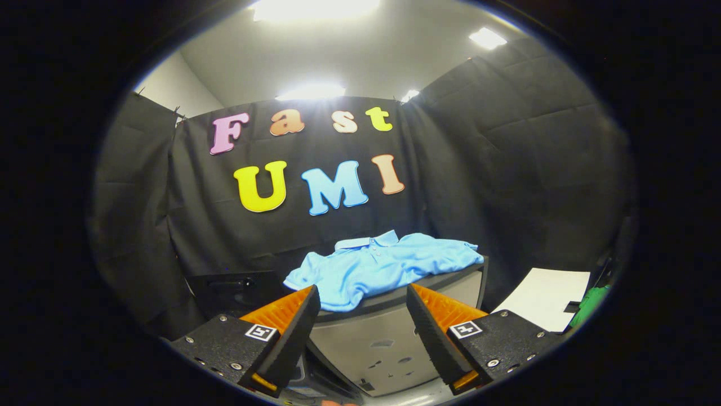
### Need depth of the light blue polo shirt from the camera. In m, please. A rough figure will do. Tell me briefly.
Measured from the camera, the light blue polo shirt is 0.33 m away.

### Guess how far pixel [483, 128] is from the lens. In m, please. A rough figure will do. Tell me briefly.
The z-distance from the camera to pixel [483, 128] is 0.81 m.

